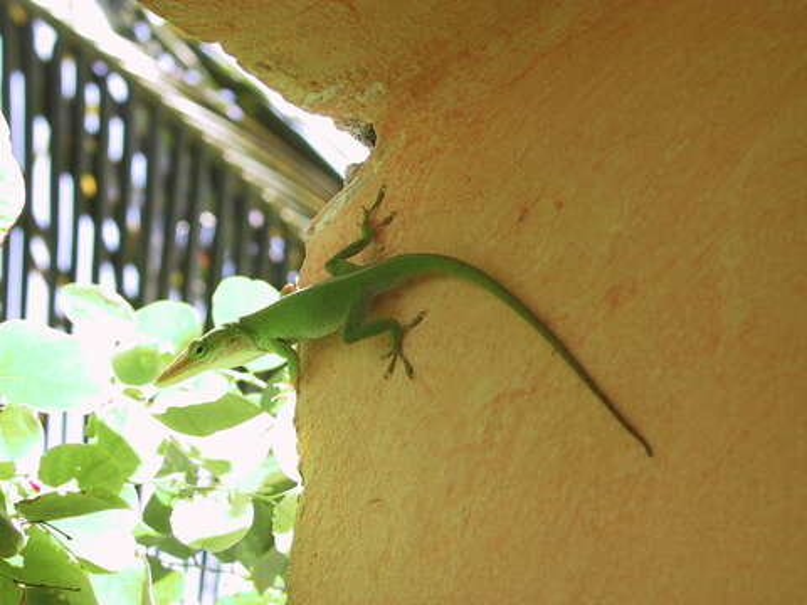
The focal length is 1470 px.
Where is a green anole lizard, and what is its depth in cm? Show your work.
Location: (350, 316)
Opposite edges: (155, 380), (535, 316)
Span in pixels = √((535 − 155)² + (380 − 316)²) = 385 px
Physical span ≈ 10.6 cm
Depth = focal length × physical span ÷ span in pixels = 1470 × 10.6 ÷ 385 = 40.5 cm
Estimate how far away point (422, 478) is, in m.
0.337
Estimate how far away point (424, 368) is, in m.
0.347
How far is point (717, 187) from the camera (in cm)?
30.8
